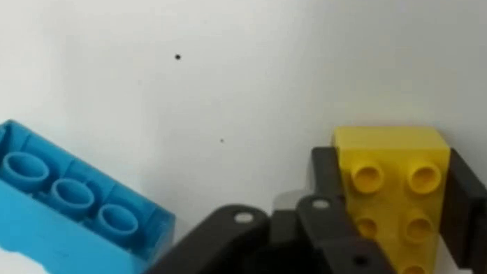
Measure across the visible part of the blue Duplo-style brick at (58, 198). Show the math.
Physical span ≈ 3.6 cm
Endpoints: (25, 256), (81, 161)
Apparent span = sqrt((81 - 25)^2 + (256 - 161)^2) = 110 px
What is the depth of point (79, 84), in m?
0.17
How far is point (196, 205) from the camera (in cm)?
18.2
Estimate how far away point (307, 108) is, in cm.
16.7
